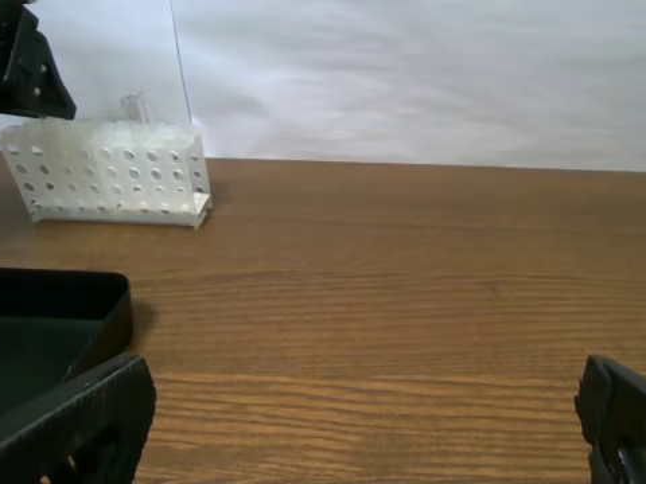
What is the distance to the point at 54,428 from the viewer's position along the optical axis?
74mm

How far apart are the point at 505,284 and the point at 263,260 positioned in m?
0.228

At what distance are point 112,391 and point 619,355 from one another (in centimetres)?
35.6

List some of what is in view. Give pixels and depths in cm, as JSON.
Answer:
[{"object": "rack", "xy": [104, 176], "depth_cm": 45.6}]

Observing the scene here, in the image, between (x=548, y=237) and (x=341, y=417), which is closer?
(x=341, y=417)

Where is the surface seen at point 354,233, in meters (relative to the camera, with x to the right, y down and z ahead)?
(0.035, -0.009, 0.466)

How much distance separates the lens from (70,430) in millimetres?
77

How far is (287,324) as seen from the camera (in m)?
0.353

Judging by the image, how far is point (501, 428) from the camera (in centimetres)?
26.9

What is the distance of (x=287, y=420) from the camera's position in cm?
28.0

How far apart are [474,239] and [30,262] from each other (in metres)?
0.430

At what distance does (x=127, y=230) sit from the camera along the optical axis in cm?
47.7

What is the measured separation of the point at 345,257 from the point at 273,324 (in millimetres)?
109

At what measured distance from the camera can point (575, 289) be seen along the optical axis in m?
0.380

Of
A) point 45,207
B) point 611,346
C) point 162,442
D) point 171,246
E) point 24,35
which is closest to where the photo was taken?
point 162,442

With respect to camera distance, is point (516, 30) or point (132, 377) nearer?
point (132, 377)

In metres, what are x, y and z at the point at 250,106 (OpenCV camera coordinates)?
(-0.093, -0.179, 0.595)

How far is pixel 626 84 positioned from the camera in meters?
0.533
